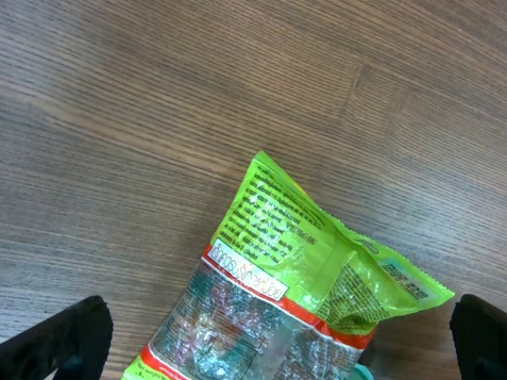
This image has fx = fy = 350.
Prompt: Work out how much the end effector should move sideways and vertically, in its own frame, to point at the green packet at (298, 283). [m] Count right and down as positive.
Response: 0.009, 0.057

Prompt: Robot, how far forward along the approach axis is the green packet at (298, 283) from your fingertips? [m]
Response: 0.078

